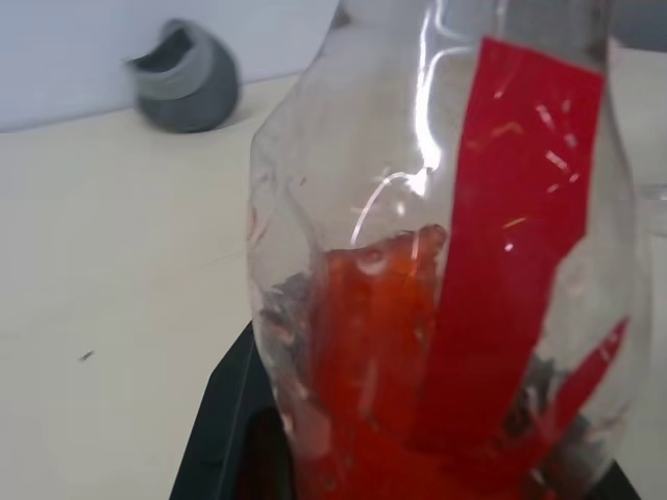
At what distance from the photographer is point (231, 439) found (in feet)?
0.20

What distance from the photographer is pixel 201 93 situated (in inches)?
16.49

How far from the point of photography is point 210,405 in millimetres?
64

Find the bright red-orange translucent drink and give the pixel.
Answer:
(375,355)

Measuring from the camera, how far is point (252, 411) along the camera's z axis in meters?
0.06

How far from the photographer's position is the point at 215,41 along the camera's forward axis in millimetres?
408

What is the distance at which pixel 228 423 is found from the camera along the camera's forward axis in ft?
0.20

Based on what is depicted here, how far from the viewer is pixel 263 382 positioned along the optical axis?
68mm

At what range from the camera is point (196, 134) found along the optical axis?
0.43 meters
